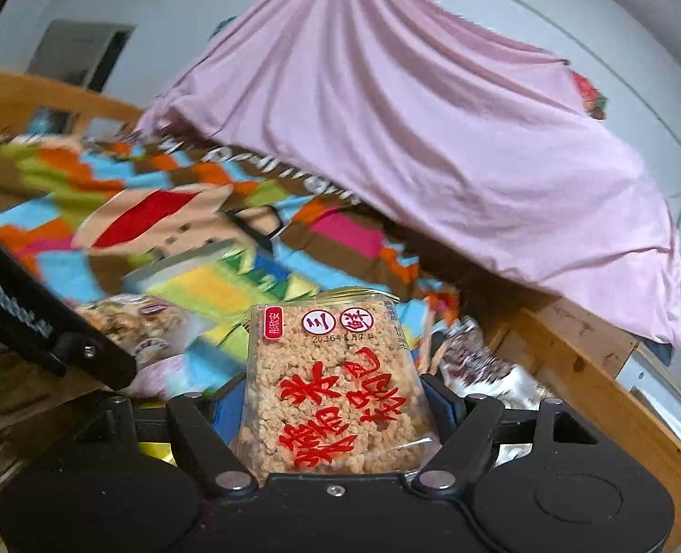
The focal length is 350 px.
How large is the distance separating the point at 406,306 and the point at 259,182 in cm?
38.5

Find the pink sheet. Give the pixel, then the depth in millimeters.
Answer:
(425,139), 737 millimeters

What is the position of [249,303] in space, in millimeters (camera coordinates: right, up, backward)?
(-131, -38, -488)

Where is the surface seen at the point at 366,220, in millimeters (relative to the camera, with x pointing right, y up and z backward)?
(55, 122, -747)

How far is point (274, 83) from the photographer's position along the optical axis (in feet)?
2.969

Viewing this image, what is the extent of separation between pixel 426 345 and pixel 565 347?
0.806 ft

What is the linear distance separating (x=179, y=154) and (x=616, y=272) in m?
0.990

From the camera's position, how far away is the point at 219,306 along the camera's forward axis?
45.0 cm

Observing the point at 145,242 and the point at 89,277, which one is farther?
the point at 145,242

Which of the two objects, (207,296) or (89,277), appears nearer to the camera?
(89,277)

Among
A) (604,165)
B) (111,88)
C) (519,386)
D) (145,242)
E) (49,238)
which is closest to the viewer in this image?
(49,238)

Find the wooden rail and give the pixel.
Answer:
[611, 394]

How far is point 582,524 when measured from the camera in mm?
33

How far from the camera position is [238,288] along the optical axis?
1.668 feet

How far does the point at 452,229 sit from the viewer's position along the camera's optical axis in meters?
0.719

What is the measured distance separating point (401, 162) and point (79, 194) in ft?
2.143

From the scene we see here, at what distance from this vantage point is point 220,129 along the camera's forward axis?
904mm

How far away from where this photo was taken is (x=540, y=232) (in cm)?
65.7

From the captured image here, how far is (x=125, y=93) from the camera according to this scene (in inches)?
44.16
